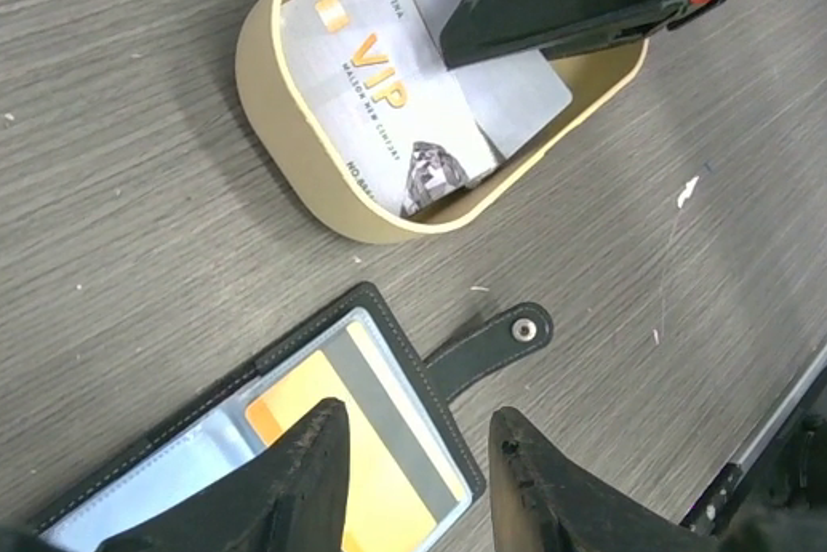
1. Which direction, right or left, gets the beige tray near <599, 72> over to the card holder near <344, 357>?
Left
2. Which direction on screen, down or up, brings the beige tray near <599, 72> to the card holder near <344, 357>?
Down
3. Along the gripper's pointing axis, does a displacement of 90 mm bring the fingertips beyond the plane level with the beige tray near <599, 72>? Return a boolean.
False
